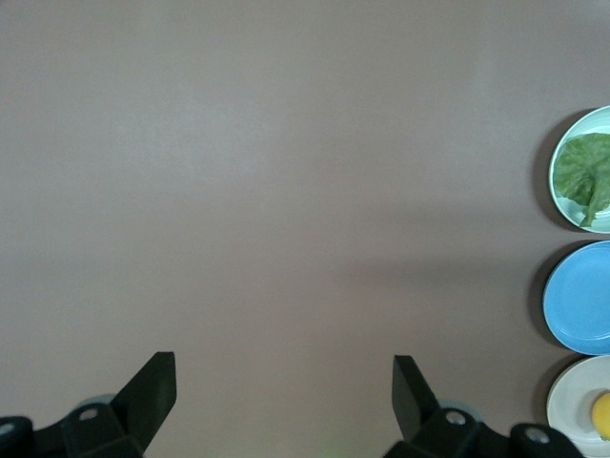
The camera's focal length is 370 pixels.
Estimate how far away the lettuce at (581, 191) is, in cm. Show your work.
Actual size ≈ 14.3 cm
Opposite edges: (581, 135), (581, 226)
Size in pixels = 226 - 135 = 91 px
Distance from the camera = focal length · actual size / size in pixels = 370 · 14.3 / 91 = 58.1 cm
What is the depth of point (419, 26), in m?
0.563
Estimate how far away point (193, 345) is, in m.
0.665
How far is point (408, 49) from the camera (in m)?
0.569
